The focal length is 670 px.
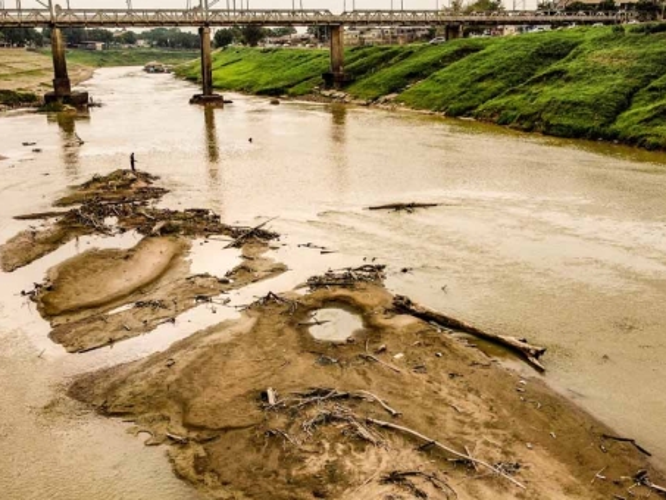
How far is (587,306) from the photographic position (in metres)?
14.9

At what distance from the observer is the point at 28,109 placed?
6235cm

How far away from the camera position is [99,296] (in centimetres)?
1568

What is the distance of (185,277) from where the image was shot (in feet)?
54.3

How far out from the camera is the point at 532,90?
50117 mm

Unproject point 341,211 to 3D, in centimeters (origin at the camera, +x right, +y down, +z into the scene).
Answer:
(32, -136, 2354)

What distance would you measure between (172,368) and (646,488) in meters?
7.74

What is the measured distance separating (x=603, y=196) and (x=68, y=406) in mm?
21076

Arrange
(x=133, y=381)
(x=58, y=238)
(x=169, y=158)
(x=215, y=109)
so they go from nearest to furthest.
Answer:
(x=133, y=381), (x=58, y=238), (x=169, y=158), (x=215, y=109)

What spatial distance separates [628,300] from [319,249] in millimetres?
8268

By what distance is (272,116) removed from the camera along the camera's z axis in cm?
5653

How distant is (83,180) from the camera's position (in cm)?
2897

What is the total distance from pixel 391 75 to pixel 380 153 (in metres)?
36.0

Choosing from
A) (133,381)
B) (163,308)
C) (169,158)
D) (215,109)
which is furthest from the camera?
(215,109)

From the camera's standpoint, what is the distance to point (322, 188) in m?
27.4

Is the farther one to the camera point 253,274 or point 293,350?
point 253,274

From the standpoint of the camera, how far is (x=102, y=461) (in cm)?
975

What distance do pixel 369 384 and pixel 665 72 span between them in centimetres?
4170

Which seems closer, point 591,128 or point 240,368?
point 240,368

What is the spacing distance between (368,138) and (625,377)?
3160cm

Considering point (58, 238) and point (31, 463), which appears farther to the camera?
point (58, 238)

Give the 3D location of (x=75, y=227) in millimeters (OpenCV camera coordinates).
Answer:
(-7812, -694, 21009)

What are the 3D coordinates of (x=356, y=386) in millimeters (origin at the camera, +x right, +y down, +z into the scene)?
(387, 2220, 10989)
